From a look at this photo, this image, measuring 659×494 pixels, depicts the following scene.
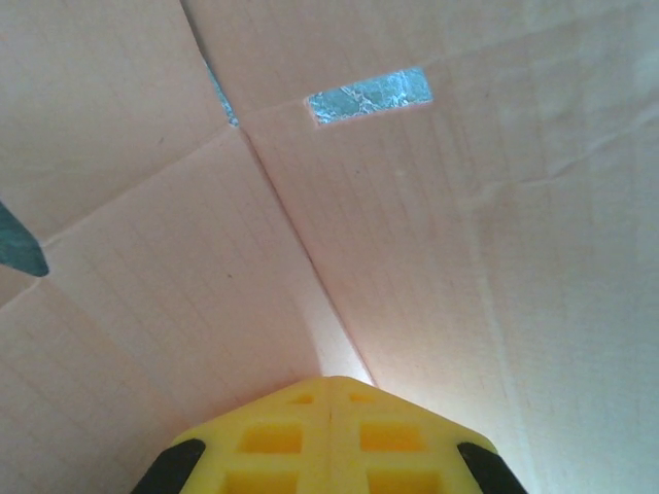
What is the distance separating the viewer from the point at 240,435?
0.219ft

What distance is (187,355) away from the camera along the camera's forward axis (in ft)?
0.232

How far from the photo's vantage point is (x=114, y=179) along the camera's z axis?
0.061m

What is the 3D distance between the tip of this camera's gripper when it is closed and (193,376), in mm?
35

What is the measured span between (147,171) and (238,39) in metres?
0.025

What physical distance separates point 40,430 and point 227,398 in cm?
2.9

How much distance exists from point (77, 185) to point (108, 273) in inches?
0.54

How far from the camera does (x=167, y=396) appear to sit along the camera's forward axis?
6.9cm

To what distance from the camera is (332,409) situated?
0.244ft

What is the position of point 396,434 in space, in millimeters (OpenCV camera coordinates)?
(13, 33, 71)

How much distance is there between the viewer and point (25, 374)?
0.056 m

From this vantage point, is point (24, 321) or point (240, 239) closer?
point (24, 321)

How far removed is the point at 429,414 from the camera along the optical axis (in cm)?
7.2

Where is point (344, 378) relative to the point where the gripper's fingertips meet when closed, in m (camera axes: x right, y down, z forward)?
(0.003, -0.006, -0.005)

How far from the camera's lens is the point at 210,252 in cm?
7.2

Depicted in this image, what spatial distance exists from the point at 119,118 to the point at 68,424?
0.046m

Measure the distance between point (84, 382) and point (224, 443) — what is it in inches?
0.92

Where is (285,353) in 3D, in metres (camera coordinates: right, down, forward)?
(-0.008, 0.022, 0.086)

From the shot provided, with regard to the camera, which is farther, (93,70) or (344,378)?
(344,378)

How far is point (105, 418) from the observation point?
0.063m

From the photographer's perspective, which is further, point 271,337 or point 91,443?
point 271,337

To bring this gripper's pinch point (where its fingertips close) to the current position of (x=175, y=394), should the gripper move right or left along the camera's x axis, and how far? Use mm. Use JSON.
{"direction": "left", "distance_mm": 27}

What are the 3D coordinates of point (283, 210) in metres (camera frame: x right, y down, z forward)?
(-0.008, -0.007, 0.081)
